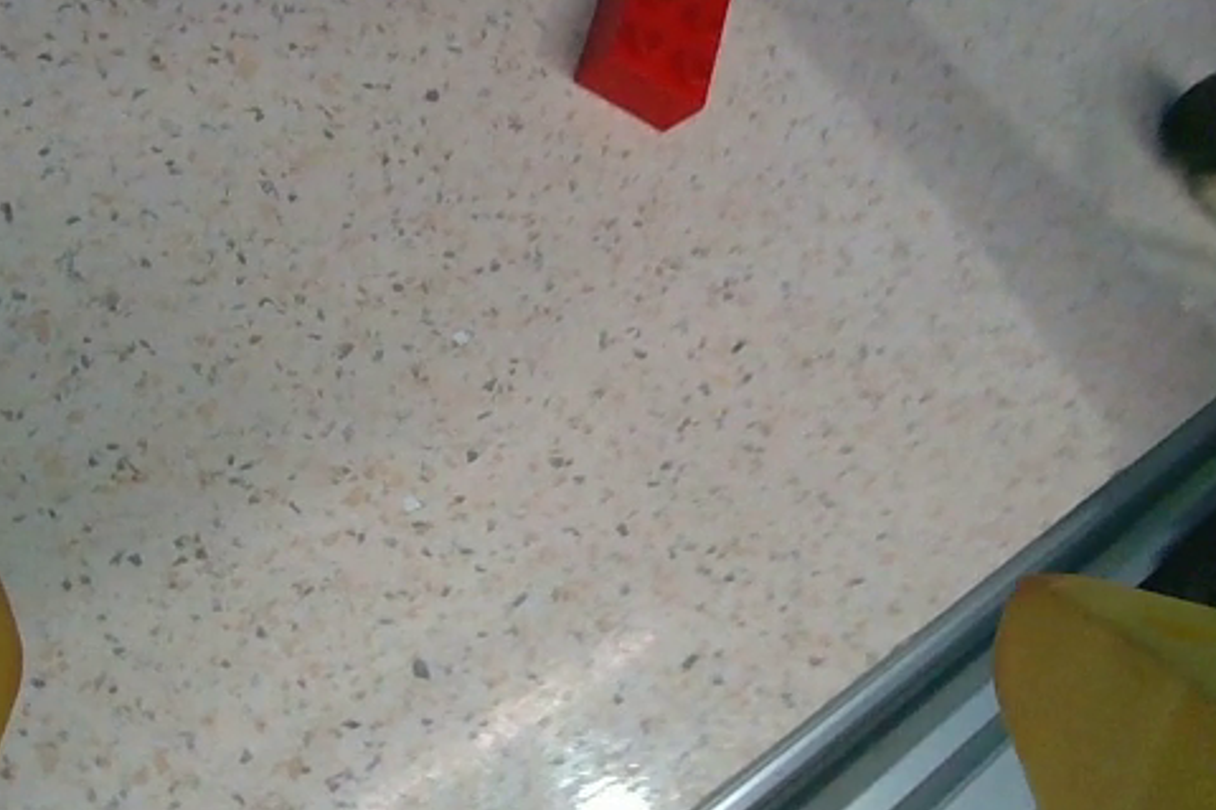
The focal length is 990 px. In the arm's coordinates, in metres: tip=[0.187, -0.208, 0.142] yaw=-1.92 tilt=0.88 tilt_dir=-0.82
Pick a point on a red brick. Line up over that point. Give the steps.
Red brick: pixel (661, 6)
Spot straight below the gripper: (204, 589)
Error right in the image ~ 0.104 m
Error up in the image ~ 0.151 m
Image right, in the arm's axes = (cos(yaw), sin(yaw)) = (cos(-1.92), sin(-1.92)) = (-0.342, -0.940)
Image up, in the arm's axes = (-sin(yaw), cos(yaw)) = (0.940, -0.342)
Move = error right * image right + error up * image up = 0.104 * (-0.342, -0.940) + 0.151 * (0.940, -0.342) = (0.106, -0.149) m
Goal = tip + move = (0.187, -0.208) + (0.106, -0.149) = (0.293, -0.357) m
Distance to move = sqrt(0.106**2 + (-0.149)**2) = 0.183 m
Lined up to begin with (within 0.02 m)? 0.183 >= 0.02, so no
